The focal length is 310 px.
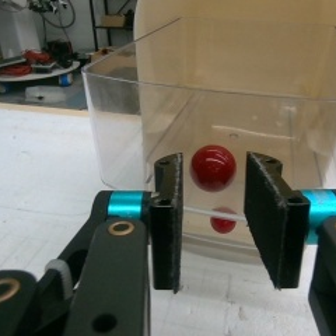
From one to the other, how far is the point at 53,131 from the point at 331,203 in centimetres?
43.2

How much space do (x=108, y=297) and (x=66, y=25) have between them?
3270 millimetres

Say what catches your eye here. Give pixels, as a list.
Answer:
- small red knob [213,167]

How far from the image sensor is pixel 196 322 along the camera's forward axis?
0.20 meters

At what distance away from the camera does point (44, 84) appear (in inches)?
102.46

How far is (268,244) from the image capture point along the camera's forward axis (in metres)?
0.08

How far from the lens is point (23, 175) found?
0.35 m

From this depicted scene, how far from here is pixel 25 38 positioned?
262.3 centimetres

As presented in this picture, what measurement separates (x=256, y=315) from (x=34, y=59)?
110.43 inches

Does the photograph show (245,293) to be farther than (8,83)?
No

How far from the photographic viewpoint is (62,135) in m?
0.44

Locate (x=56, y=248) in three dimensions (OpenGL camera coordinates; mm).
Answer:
(-91, -66, -253)

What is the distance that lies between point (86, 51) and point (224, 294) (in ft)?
10.10

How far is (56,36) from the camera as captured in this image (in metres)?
2.93

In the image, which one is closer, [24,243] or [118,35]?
[24,243]

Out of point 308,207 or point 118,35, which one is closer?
point 308,207

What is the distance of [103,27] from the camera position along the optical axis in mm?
2731

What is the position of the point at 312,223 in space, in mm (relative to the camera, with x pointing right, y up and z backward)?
(37, -14, -75)
